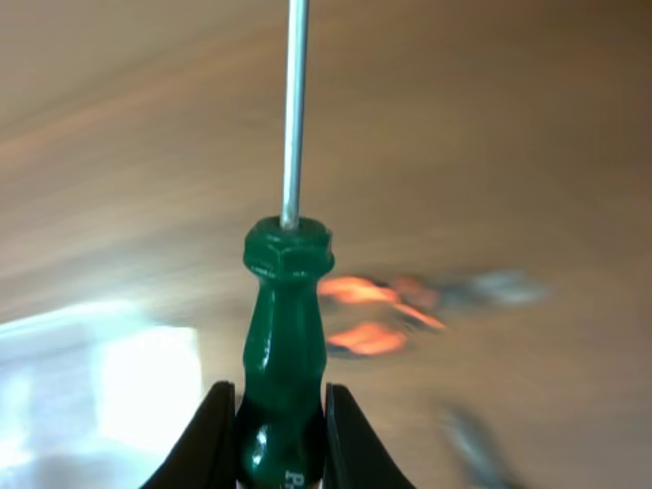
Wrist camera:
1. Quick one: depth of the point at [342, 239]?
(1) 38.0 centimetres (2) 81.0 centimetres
1
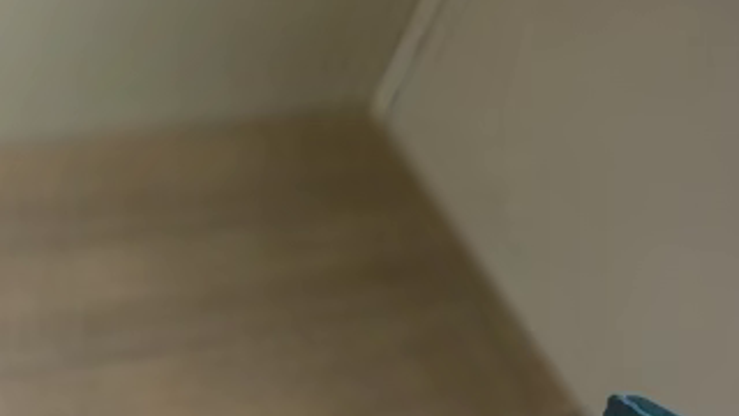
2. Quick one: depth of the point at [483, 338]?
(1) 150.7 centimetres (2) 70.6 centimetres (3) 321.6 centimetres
2
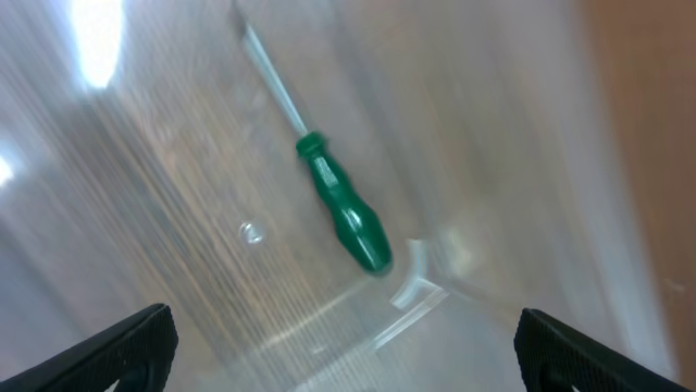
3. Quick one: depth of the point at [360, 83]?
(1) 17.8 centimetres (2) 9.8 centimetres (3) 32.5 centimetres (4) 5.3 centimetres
1
